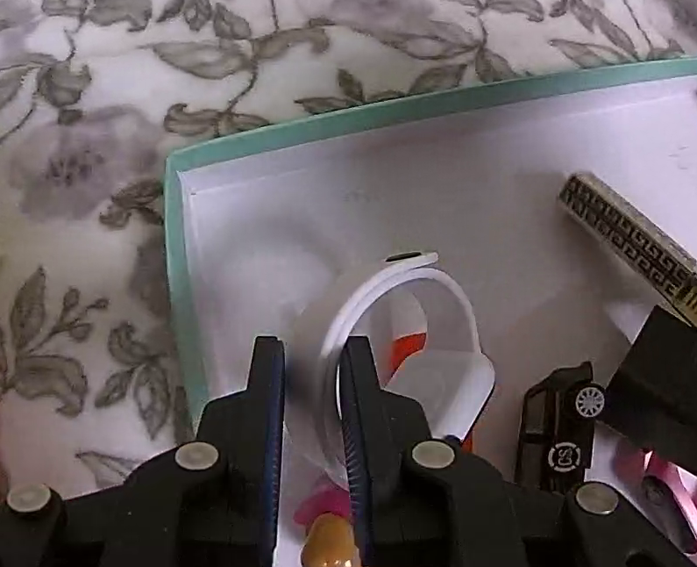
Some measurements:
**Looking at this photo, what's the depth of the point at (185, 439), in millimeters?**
187

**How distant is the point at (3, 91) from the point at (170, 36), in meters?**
0.094

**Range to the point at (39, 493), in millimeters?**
65

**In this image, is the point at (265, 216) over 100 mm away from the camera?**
Yes

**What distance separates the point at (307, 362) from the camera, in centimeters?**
12.0

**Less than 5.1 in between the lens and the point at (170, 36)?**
No

